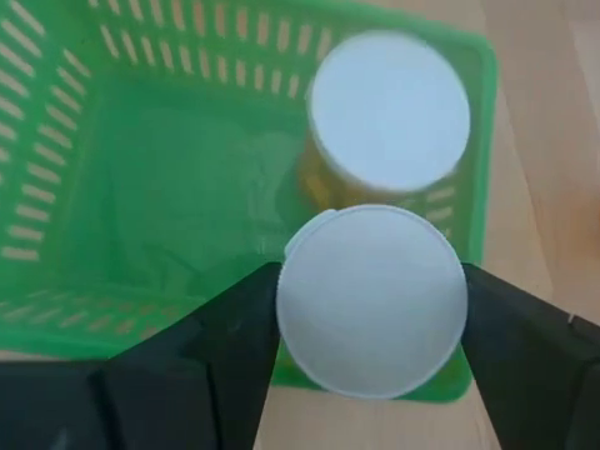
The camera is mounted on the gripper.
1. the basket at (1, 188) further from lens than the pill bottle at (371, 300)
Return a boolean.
True
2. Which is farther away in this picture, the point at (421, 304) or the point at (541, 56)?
The point at (541, 56).
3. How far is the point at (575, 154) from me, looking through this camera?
19.0cm.
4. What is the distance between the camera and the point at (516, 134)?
18.7cm.
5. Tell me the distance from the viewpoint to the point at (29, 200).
13.7cm.
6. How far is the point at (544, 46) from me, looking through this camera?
19.7cm.
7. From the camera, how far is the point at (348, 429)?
15.8cm.
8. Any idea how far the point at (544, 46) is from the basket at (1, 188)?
23.8cm.
